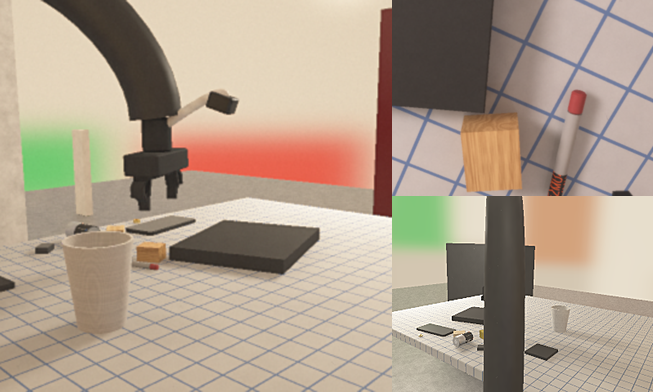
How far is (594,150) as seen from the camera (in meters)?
0.255

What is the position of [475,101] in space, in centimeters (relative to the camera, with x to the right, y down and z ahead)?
(-2.5, 0.2, 21.6)

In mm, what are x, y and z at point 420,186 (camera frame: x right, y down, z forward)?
(-64, 55, 259)

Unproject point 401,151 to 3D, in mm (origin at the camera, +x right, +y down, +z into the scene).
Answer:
(-73, 33, 249)

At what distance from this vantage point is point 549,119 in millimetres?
246

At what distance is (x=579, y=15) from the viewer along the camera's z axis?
0.225 m

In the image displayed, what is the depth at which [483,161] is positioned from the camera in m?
0.228

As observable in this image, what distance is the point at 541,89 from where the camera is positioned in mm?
239

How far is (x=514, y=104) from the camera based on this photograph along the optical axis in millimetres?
242

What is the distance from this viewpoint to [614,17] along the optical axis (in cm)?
22.6

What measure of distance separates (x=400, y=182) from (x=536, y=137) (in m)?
0.090

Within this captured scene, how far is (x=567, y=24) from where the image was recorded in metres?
0.226

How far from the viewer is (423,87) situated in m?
0.212

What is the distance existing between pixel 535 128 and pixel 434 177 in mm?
70
